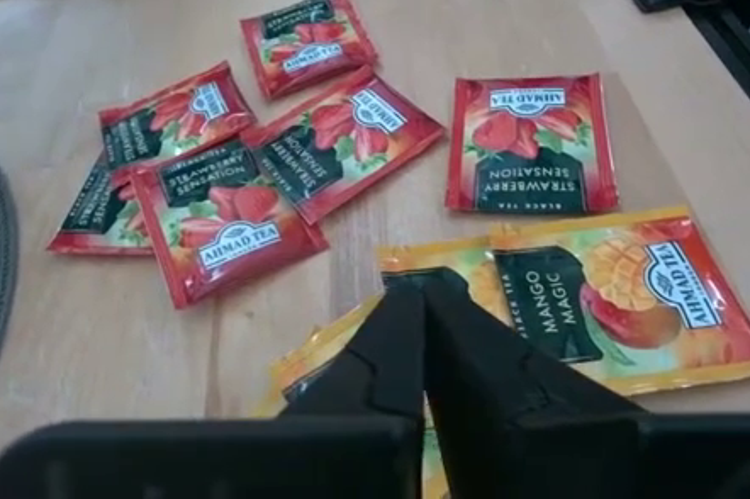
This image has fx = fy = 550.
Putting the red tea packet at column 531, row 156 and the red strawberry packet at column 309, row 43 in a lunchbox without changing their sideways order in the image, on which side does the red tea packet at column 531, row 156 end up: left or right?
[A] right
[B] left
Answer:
A
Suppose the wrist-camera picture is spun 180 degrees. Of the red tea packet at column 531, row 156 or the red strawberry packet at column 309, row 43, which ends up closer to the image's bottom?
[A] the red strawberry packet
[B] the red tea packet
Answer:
A
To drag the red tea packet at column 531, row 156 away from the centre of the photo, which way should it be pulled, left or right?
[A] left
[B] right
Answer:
B
